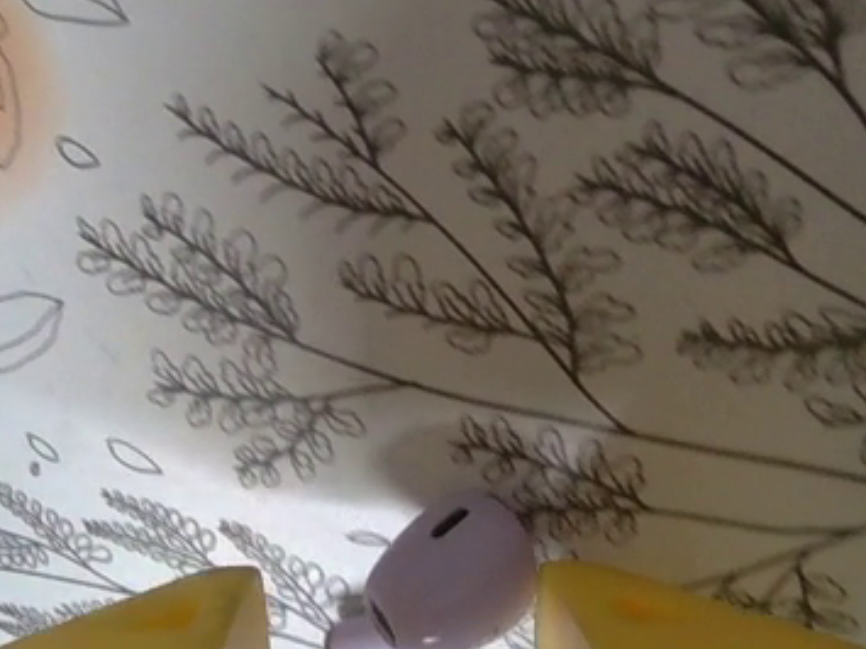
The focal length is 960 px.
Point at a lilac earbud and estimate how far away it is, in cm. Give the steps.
Pixel: (450, 584)
Edge pixels: (385, 552), (478, 645)
Apparent span = sqrt((478 - 385)^2 + (645 - 552)^2) = 132 px
True span: about 1.3 cm
Depth = focal length * true span / apparent span = 960 * 1.3 / 132 = 9.5 cm
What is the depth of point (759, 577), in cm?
8.9
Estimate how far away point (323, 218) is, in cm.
8.9
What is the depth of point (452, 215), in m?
0.085
